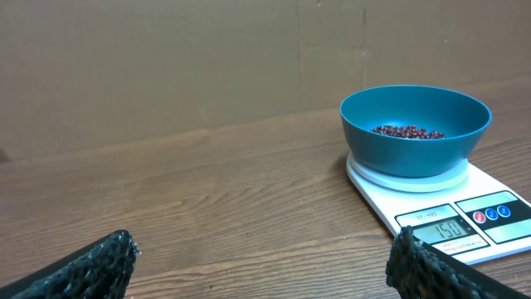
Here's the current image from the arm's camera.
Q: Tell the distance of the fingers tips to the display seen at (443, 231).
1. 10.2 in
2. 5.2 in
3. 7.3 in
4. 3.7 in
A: 1.
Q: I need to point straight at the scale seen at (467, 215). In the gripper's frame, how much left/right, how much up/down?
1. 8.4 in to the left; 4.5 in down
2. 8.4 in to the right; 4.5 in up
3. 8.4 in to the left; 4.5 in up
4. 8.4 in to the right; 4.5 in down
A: 4.
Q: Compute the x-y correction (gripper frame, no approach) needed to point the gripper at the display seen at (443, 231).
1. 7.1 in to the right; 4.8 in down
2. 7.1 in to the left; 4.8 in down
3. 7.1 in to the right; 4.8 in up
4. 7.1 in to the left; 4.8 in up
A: 1.
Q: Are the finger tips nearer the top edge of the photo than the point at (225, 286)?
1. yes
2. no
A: 1.
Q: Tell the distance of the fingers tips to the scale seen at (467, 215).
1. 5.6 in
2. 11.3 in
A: 2.
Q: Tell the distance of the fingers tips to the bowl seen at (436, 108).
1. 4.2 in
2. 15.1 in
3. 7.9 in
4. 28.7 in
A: 2.
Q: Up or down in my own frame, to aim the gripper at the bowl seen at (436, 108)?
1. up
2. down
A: 2.
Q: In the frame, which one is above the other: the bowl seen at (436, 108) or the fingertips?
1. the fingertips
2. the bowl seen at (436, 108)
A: 2.
